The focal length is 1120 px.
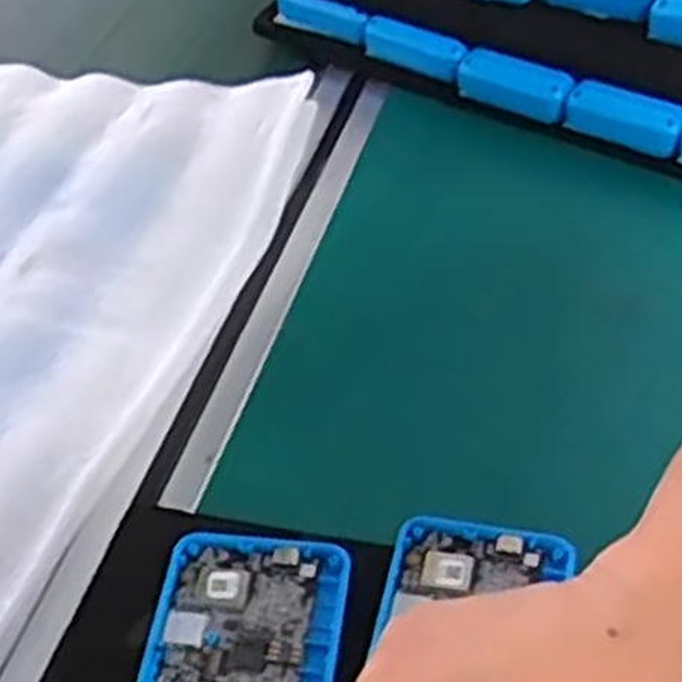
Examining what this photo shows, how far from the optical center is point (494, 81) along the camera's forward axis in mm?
589

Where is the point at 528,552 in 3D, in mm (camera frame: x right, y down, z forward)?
(66, 74, 389)

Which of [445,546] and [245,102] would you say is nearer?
[445,546]

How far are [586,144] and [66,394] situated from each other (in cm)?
29.3

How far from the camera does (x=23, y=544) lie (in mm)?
398

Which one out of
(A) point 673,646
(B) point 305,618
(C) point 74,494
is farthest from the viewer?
(C) point 74,494

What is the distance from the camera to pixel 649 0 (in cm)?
57.4

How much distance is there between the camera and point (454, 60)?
602mm

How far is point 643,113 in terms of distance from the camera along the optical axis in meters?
0.556

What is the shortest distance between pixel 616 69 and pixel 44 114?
0.288 m

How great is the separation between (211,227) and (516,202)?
0.150 meters

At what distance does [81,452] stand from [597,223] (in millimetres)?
266

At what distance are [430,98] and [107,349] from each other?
0.812 ft

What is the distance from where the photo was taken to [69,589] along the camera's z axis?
1.296 feet

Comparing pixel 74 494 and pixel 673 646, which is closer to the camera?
pixel 673 646

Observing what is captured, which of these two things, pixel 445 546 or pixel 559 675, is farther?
pixel 445 546

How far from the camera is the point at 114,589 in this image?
0.395 meters

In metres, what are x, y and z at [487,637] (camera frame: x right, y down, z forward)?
(0.030, 0.061, 0.225)

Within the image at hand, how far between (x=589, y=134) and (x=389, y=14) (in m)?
0.131

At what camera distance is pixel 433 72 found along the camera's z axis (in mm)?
613

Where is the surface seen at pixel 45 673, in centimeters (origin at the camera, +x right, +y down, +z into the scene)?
(-10.0, 11.3, 38.0)

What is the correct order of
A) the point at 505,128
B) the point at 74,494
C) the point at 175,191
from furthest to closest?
the point at 505,128, the point at 175,191, the point at 74,494

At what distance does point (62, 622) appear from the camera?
1.277 ft
